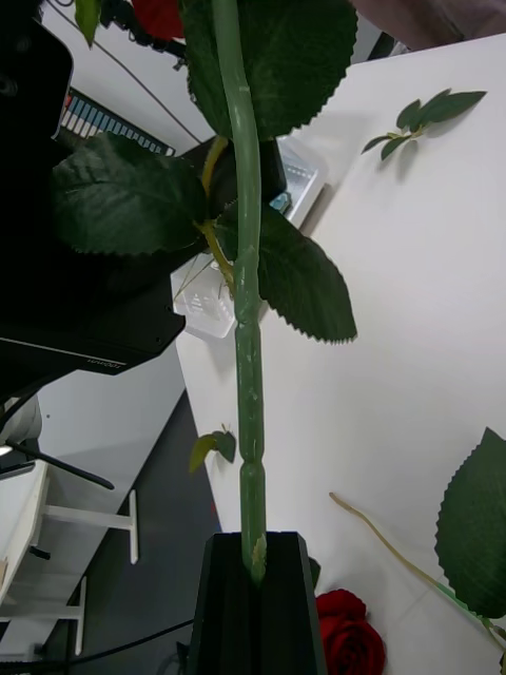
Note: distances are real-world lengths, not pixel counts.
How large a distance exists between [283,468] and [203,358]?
0.42 meters

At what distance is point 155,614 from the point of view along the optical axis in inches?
92.48

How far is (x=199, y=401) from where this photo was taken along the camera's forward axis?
0.86m

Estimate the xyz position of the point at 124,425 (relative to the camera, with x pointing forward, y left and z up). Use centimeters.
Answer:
(306.6, 90.9, -64.2)

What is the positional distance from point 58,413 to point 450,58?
9.601ft

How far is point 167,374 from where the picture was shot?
2984 mm

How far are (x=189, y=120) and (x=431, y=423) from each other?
7.551 ft

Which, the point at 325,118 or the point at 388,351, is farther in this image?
the point at 325,118

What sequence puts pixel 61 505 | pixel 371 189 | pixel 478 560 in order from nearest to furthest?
pixel 478 560, pixel 371 189, pixel 61 505

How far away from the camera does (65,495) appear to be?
10.413 ft

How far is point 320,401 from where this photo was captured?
1.717 feet

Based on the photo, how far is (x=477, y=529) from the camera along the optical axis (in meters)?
0.24

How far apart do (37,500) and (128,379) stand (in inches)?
39.11

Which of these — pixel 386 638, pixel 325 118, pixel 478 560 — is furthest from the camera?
pixel 325 118

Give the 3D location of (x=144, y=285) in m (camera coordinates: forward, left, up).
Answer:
(0.143, 0.035, 0.019)

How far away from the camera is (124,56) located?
201.6cm

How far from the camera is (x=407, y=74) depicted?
1.963 feet

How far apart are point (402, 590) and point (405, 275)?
0.31 m

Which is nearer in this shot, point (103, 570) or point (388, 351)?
point (388, 351)

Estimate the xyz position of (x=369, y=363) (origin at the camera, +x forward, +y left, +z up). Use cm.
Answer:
(47.2, -13.9, -2.8)

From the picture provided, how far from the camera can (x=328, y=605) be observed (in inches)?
14.01

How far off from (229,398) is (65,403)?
2.43 m

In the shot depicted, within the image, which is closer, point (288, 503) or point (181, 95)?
point (288, 503)
